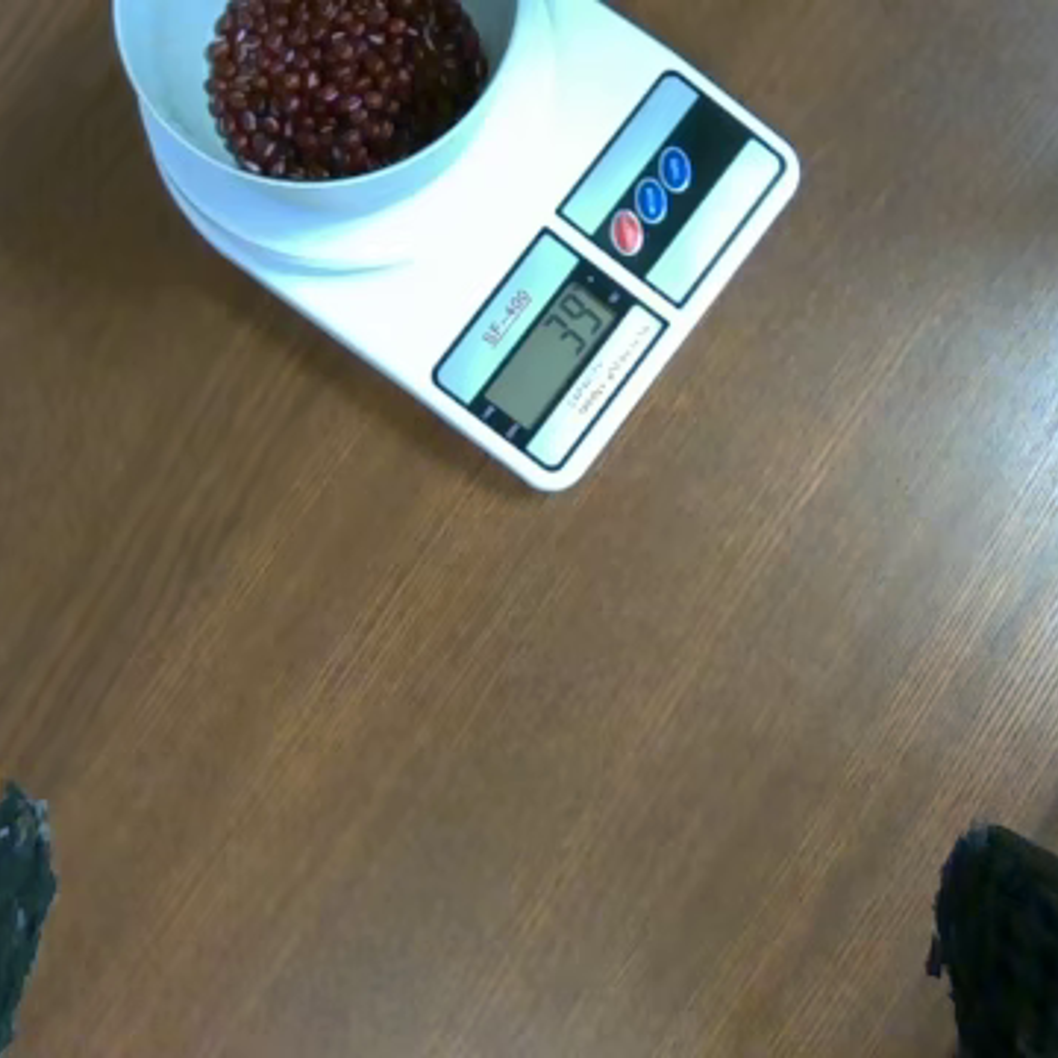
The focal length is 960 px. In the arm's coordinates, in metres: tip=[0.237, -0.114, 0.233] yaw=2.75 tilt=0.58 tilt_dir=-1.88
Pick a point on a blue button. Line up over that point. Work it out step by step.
Blue button: pixel (674, 163)
Going straight down, the gripper lands at: (541, 709)
Error right in the image ~ 0.046 m
Error up in the image ~ 0.193 m
Image right, in the arm's axes = (cos(yaw), sin(yaw)) = (cos(2.75), sin(2.75)) = (-0.924, 0.382)
Image up, in the arm's axes = (-sin(yaw), cos(yaw)) = (-0.382, -0.924)
Move = error right * image right + error up * image up = 0.046 * (-0.924, 0.382) + 0.193 * (-0.382, -0.924) = (-0.116, -0.161) m
Goal = tip + move = (0.237, -0.114) + (-0.116, -0.161) = (0.121, -0.275) m
Length of the move = sqrt((-0.116)**2 + (-0.161)**2) = 0.198 m
Lined up already (within 0.02 m)? 0.198 >= 0.02, so no
